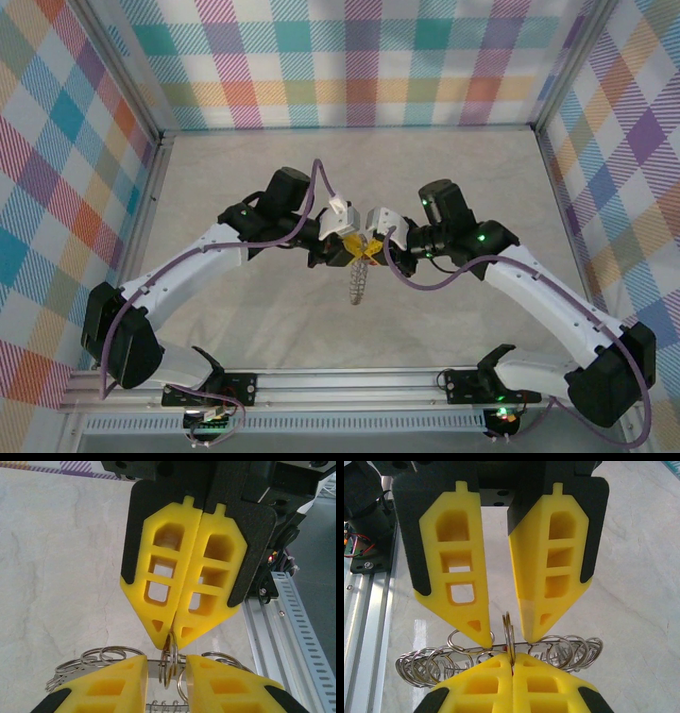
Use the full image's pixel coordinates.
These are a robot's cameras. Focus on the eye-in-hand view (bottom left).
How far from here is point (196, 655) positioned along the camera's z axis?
87mm

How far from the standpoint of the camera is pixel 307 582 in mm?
436

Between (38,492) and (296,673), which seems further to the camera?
(38,492)

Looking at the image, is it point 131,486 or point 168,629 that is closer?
point 168,629

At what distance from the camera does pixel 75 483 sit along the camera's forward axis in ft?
1.78

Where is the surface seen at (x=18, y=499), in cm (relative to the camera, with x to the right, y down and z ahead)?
(-34.5, -20.7, 48.0)

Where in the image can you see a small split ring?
(172, 647)

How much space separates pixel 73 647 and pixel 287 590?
1.355ft

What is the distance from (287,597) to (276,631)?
0.09 m

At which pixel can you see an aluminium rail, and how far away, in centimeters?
(294, 619), 38.2 centimeters

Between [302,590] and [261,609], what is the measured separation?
0.11 m

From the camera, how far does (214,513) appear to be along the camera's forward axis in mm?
72

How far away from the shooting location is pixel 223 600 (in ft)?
0.27

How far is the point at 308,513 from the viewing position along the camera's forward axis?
58.1cm

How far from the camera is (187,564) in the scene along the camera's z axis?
78 millimetres

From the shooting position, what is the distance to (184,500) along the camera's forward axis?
0.07 metres

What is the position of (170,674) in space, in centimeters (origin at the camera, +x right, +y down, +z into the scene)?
(0.3, 4.2, 9.9)

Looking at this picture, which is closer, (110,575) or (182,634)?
(182,634)

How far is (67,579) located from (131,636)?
0.16 metres
